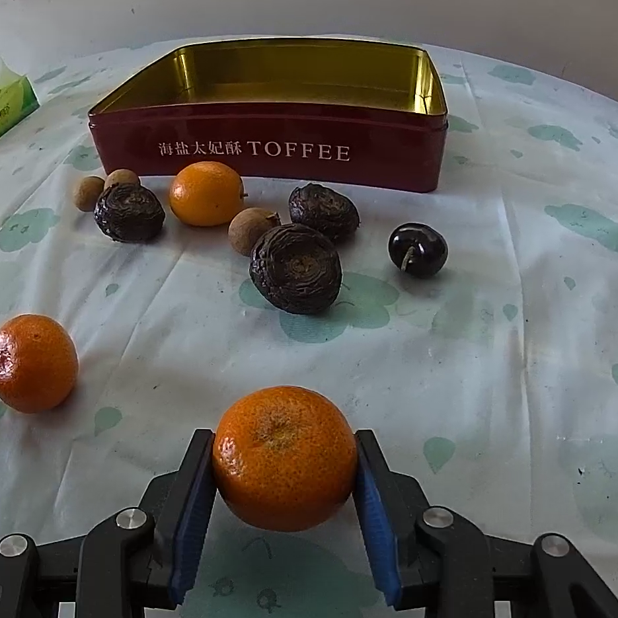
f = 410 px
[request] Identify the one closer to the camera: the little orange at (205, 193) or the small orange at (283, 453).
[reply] The small orange
